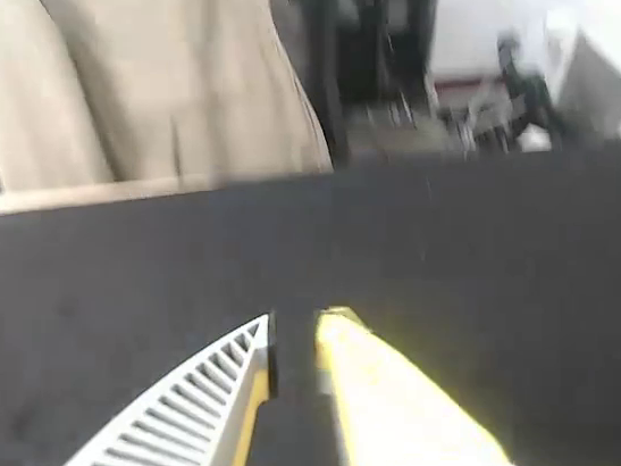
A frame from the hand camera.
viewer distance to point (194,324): 35.4 centimeters.
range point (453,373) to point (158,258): 23.0 centimeters.
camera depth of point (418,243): 38.8 centimeters.
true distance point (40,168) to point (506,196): 49.7 centimeters.
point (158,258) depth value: 39.8 centimeters.
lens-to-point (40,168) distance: 58.7 centimeters.
